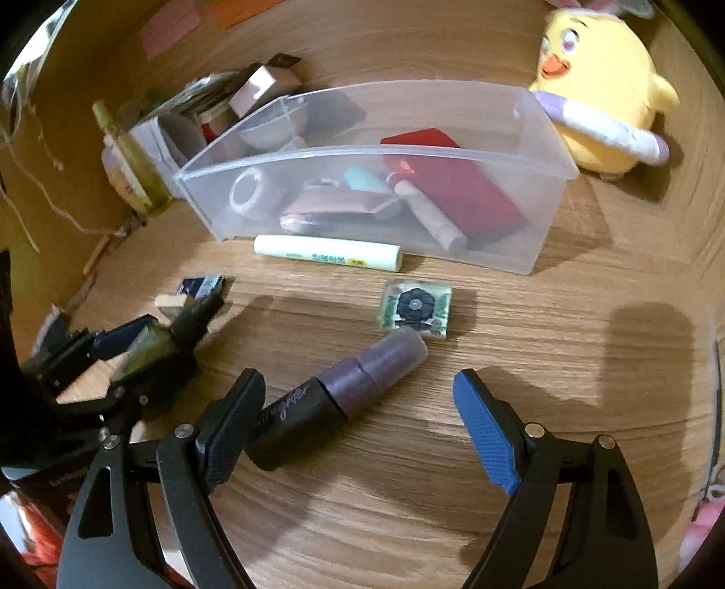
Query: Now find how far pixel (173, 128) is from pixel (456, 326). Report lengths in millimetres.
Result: 371 mm
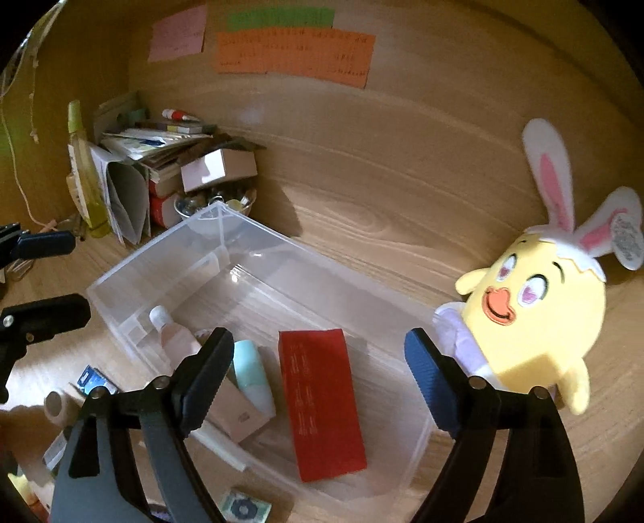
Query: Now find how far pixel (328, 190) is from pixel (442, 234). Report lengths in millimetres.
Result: 147 mm
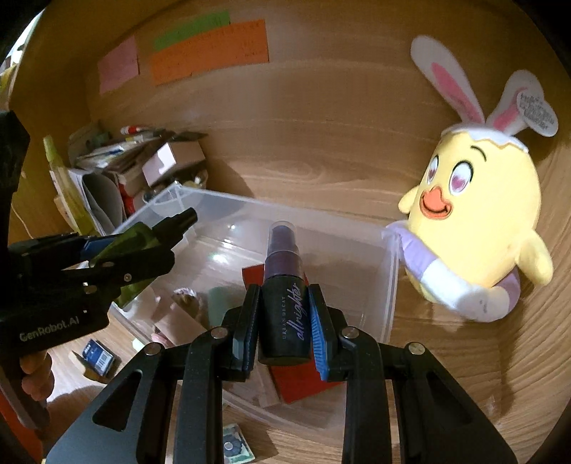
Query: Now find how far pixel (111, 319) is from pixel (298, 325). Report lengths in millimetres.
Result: 235 mm
